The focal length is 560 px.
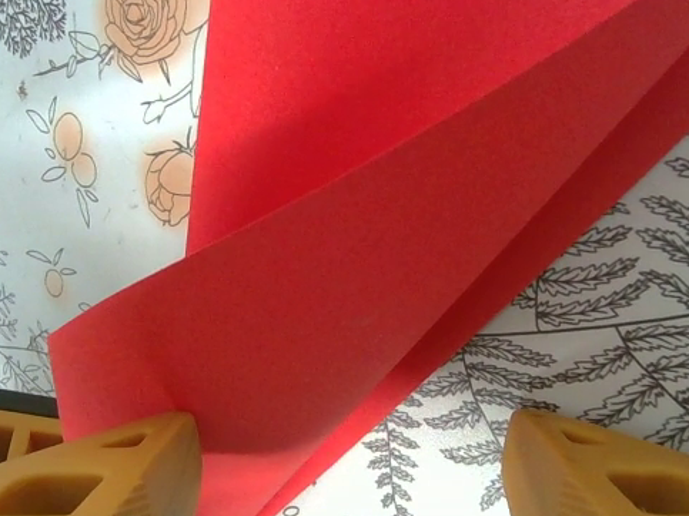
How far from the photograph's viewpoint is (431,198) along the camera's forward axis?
7.3cm

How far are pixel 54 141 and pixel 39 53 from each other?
2.3 cm

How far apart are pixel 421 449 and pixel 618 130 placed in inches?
2.55

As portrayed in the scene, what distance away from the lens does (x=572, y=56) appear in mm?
64

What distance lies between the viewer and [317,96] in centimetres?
9.7

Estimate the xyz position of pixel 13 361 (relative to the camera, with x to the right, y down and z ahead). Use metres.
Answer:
(-0.104, 0.032, 0.178)

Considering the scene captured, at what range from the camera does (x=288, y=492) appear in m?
0.119

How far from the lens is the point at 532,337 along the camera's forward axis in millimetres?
90

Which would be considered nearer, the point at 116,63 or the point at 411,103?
the point at 411,103

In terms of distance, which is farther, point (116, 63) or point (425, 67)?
point (116, 63)

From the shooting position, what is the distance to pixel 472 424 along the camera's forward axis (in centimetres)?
9.8

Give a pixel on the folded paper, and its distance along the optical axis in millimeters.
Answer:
(393, 178), 72 millimeters

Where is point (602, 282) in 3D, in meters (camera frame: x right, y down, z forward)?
(0.038, 0.004, 0.083)

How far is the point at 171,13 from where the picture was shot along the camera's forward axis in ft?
0.383

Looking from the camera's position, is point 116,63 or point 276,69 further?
point 116,63

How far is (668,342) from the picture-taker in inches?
3.14

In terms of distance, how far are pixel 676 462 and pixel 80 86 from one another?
5.62 inches
